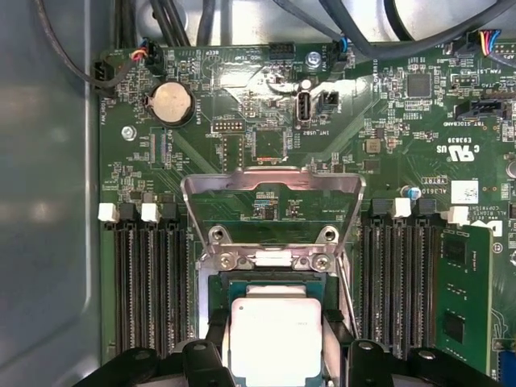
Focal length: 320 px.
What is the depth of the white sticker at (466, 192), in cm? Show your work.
True size: about 1.3 cm
Opposite edges: (451, 192), (478, 192)
Apparent size = 478 - 451 = 27 px
Distance from the camera = focal length * true size / apparent size = 320 * 1.3 / 27 = 15.4 cm
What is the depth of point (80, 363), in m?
0.153
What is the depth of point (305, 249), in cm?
15.5
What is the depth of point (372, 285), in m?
0.156
